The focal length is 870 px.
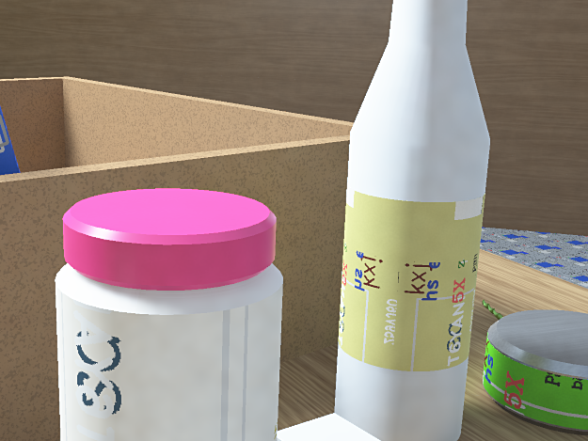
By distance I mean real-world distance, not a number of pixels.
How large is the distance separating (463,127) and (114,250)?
0.182 m

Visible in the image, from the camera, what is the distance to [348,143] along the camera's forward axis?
0.479m

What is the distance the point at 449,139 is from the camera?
0.352 metres

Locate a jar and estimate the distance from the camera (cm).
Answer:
(168, 358), 22.4 cm

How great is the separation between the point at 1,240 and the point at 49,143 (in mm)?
453

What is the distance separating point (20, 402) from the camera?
1.197ft

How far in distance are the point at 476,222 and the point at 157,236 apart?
188 millimetres

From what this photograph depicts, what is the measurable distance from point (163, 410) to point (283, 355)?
25.2 centimetres

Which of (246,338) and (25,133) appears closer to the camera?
(246,338)

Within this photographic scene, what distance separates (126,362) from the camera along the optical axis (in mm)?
225

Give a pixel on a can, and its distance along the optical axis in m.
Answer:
(564, 371), 0.402 m

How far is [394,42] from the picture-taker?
1.192ft

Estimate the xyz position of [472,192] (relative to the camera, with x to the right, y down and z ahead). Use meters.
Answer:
(0.074, -0.012, 0.364)

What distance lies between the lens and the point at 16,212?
0.346 m

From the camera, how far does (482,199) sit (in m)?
0.372

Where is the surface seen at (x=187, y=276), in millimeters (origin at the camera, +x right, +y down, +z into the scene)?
(-27, 15, 222)

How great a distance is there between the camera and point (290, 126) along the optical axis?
573 mm
